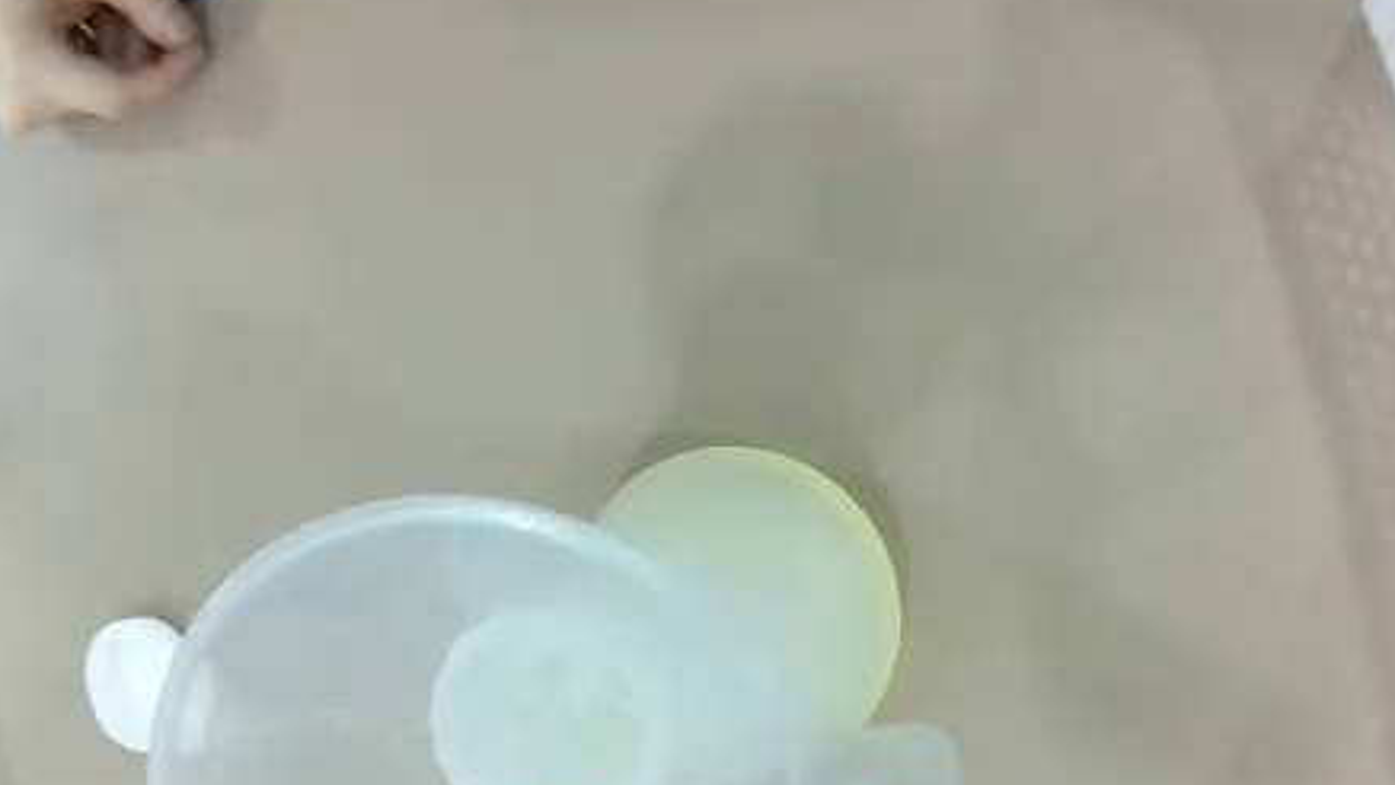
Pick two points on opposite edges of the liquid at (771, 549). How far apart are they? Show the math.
Physical size ≈ 9.1 cm
Endpoints: (668, 459), (895, 659)
Size in the image = √((895 − 668)² + (659 − 459)²) = 303 px
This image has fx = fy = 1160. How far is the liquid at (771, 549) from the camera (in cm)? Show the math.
Distance = focal length × physical size ÷ size in the image = 1160 × 9.1 ÷ 303 = 34.8 cm
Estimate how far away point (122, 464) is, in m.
0.43
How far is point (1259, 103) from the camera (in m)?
0.31
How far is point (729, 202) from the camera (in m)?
0.36
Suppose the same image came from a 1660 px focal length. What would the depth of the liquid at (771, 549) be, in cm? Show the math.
Distance = focal length × physical size ÷ size in the image = 1660 × 9.1 ÷ 303 = 49.9 cm
